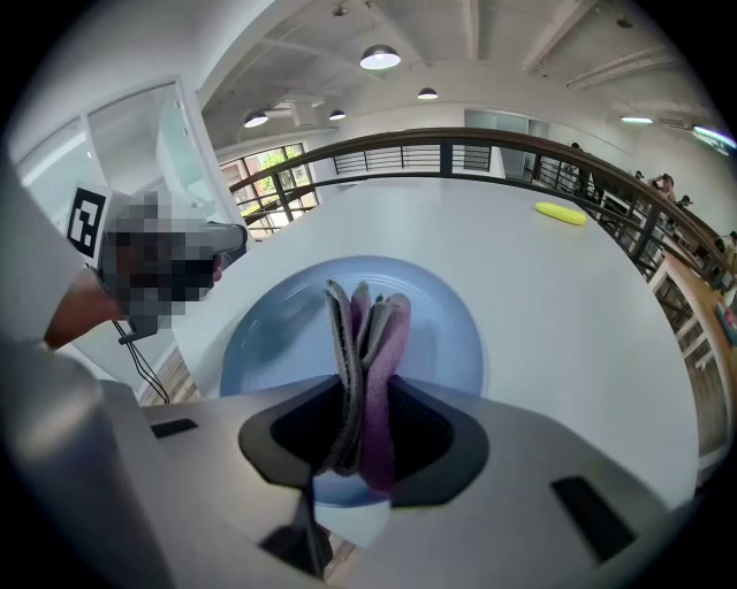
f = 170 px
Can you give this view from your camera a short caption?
Gripper pinching folded fabric above tableware
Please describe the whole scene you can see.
A gripper holds a folded grey and purple cloth-like item over a blue plate on a white table, with a yellow object farther back. On the left, a hand holds a device with a black-and-white marker on it. Behind the table are a dark railing, hanging lamps and a few people in a large white room.
So how far away from us is the spot at pixel <440, 273> in this picture (millimeters)?
242
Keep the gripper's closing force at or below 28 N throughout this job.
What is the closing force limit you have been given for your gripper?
28 N
Of the plate near <276, 333> and the spot at pixel <442, 193>, is the latter farther from the camera? Answer yes or no.
Yes.
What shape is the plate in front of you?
Round
camera to the spot at pixel <343, 395> distance pls
[millimeters]
91
which one closer to camera, the spot at pixel <417, 327> or the spot at pixel <223, 322>?
spot at pixel <417, 327>
